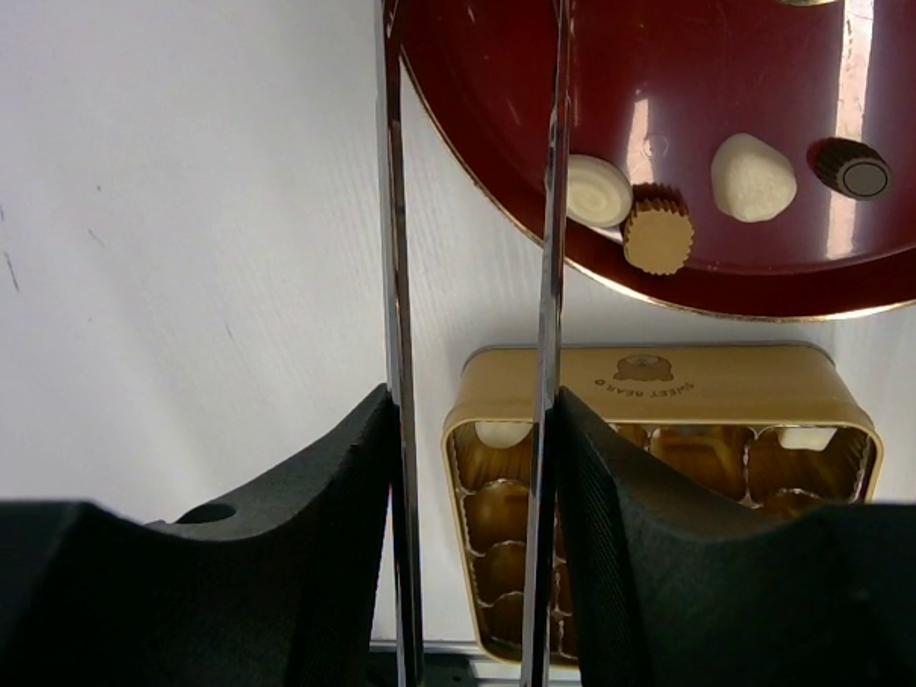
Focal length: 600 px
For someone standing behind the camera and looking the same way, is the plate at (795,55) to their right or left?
right
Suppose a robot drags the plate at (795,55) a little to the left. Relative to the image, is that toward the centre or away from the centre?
toward the centre
